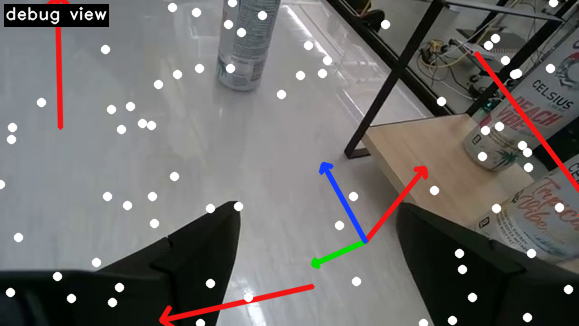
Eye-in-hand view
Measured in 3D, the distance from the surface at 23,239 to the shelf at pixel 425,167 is 35 cm.
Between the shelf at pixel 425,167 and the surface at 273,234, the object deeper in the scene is the shelf at pixel 425,167.
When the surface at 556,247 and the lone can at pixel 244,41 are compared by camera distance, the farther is the lone can at pixel 244,41.
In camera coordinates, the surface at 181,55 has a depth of 39 cm.
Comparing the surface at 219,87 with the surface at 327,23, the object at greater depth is the surface at 327,23.
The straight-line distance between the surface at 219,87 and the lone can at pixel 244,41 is 7 cm.
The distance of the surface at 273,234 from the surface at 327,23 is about 49 cm.
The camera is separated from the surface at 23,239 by 20 cm.
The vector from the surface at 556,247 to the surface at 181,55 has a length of 44 cm.
